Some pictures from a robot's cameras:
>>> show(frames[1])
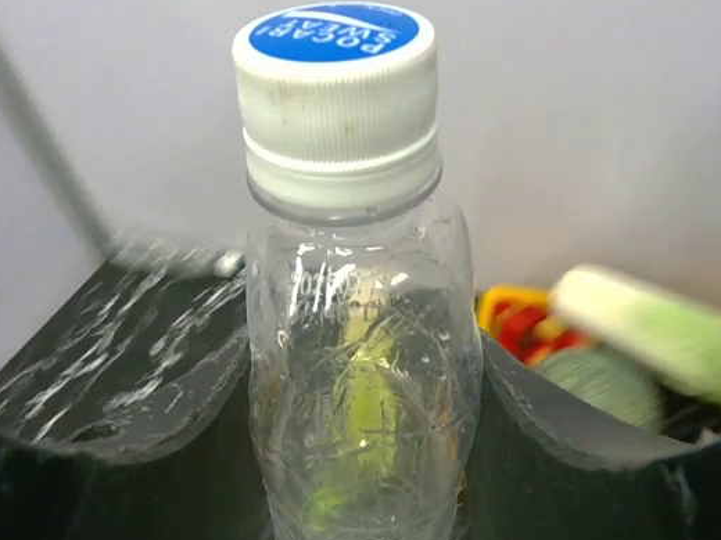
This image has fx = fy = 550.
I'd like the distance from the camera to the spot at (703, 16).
44.6 cm
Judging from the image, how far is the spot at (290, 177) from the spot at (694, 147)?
56.1 cm
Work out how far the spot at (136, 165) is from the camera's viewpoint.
83.0 cm
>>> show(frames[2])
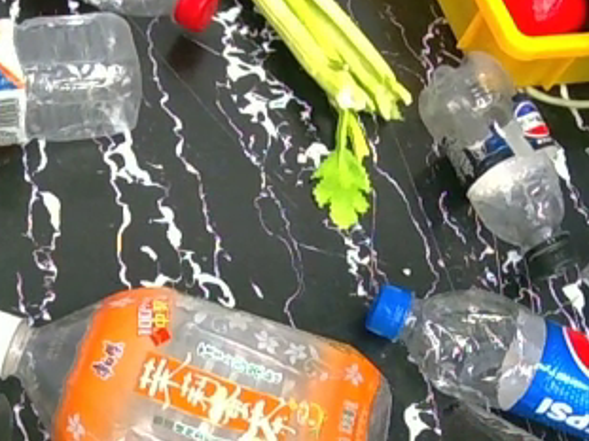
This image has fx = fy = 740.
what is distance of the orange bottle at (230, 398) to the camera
33.0 cm
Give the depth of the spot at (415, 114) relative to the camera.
56.0 cm
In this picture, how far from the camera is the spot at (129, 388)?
31.6 cm
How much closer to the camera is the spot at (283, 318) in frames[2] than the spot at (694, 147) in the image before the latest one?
8.1 cm
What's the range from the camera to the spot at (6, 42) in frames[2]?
41.1 cm
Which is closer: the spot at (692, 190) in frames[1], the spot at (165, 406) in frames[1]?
The spot at (165, 406) in frames[1]
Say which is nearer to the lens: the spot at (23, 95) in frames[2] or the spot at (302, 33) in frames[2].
The spot at (23, 95) in frames[2]
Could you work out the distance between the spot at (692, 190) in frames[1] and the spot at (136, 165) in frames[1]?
74.5 cm
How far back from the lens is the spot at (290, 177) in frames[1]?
9.3 cm
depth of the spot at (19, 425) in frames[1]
71.3 cm
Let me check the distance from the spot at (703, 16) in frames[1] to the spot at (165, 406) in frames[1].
53.6 cm
